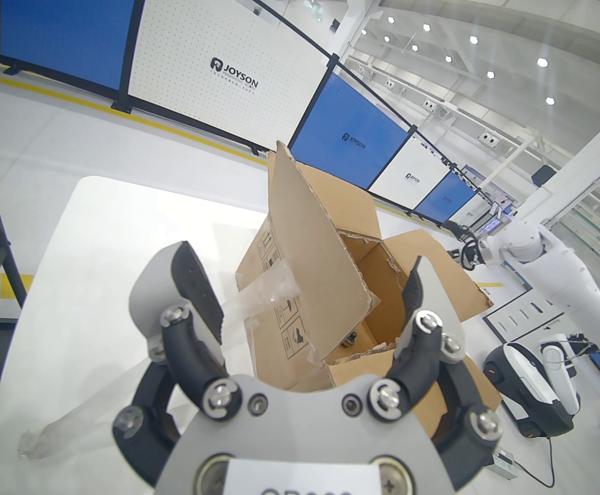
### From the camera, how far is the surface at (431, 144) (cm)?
300.4

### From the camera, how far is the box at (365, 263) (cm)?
55.5

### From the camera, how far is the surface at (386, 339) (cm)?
49.3

